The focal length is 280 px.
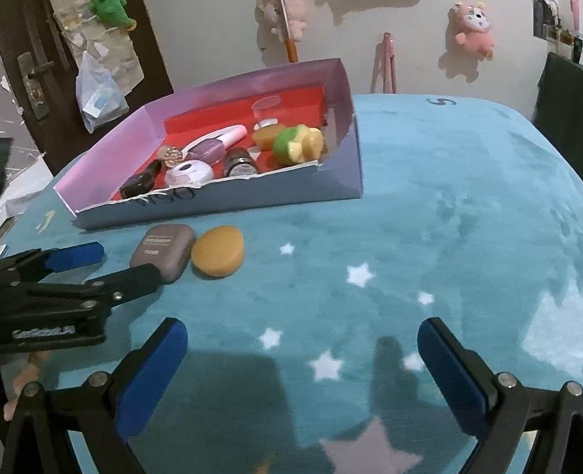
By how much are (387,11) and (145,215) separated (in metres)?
1.152

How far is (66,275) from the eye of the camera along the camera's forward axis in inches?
8.82

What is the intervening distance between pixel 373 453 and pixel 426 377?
0.044m

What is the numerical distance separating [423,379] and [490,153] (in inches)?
9.14

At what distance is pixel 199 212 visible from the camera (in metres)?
0.232

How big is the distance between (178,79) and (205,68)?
0.173 m

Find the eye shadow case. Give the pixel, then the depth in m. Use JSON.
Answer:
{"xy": [162, 249], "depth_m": 0.189}

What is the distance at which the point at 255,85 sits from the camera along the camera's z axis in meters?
0.348

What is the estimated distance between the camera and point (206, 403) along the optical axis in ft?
0.406

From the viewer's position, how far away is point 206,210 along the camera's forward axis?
23.0 centimetres

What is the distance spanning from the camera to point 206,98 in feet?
1.202

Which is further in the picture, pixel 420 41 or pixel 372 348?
pixel 420 41

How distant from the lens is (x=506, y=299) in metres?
0.124

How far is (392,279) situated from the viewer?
0.507ft

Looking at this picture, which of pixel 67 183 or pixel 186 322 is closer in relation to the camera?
pixel 186 322

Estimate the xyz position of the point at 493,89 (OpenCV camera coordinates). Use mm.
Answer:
(890, -663, 889)

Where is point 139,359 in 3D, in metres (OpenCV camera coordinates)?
(-0.051, 0.040, 0.077)

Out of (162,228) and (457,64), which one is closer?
(162,228)

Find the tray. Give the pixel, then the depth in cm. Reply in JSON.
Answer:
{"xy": [227, 201], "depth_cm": 21.7}
